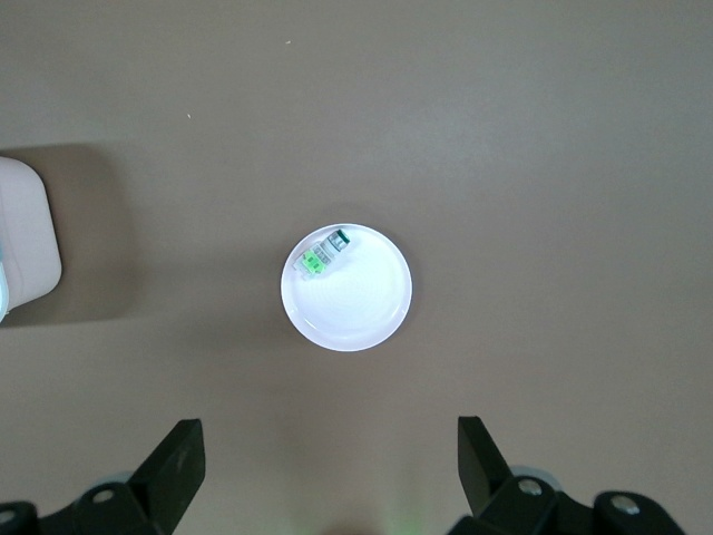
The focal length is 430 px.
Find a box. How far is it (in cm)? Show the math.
Location: (25, 240)
Opposite edges: (31, 168), (31, 301)
Size in the image = 301 - 168 = 133 px
True size ≈ 18.1 cm
Depth = focal length · true size / size in the image = 430 · 18.1 / 133 = 58.5 cm
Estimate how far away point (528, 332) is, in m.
0.63
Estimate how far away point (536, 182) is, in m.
0.59
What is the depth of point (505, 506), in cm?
9.8
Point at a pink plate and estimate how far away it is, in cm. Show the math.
Location: (361, 313)
Opposite edges: (281, 287), (411, 287)
Size in the image = 411 - 281 = 130 px
True size ≈ 18.4 cm
Depth = focal length · true size / size in the image = 430 · 18.4 / 130 = 60.9 cm
